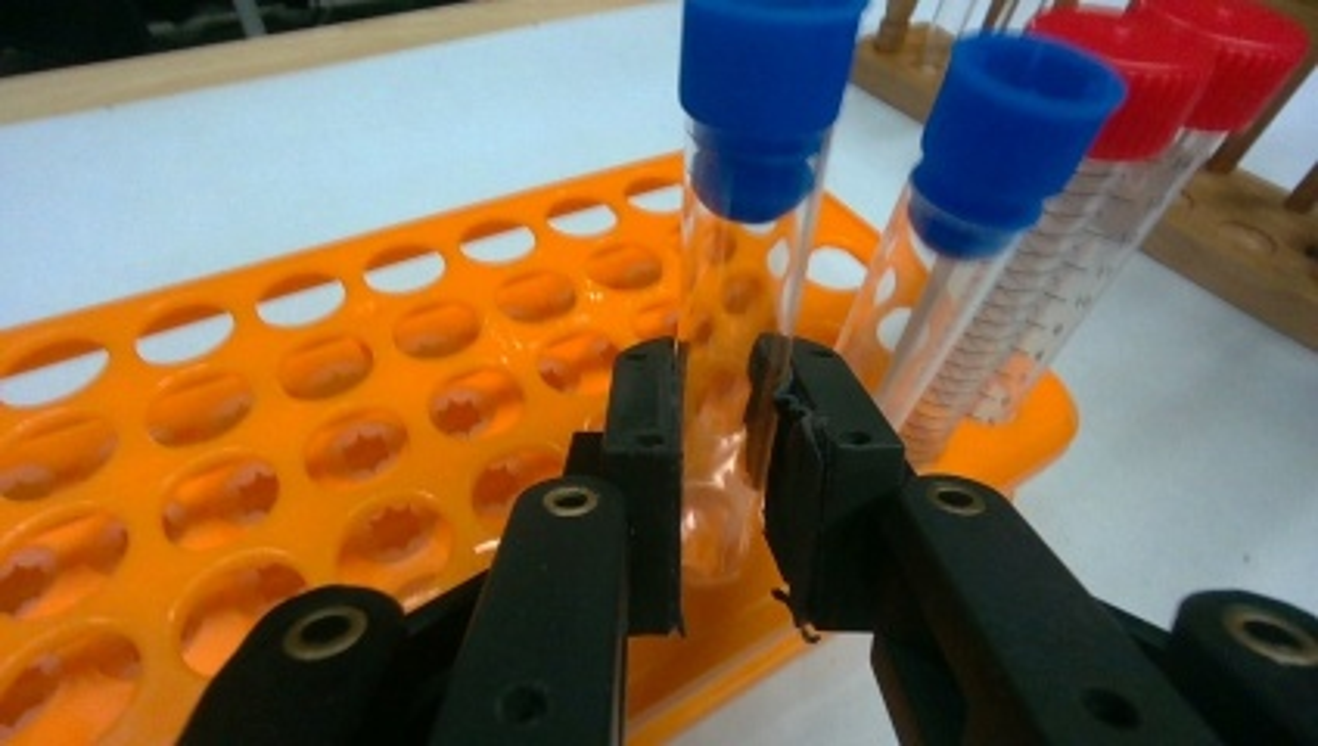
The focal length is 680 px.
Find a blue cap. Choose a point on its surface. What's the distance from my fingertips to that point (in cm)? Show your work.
Where the fingertips would meet: at (716, 419), depth ≈ 11.4 cm
Blue cap: at (1030, 94), depth ≈ 5.8 cm
Forward = object depth - fingertip depth = 5.8 - 11.4 = -5.6 cm
Right of the fingertips ≈ 2.2 cm
Down from the fingertips ≈ -3.2 cm
Total distance = √(forward² + right² + down²) = √((-5.6)² + 2.2² + (-3.2)²) = 6.8 cm
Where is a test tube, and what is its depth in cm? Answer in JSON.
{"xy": [766, 51], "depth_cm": 5.1}
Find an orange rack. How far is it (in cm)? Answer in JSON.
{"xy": [287, 424], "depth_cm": 12.4}
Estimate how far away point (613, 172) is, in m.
0.183
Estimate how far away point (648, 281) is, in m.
0.161
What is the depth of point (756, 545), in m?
0.095
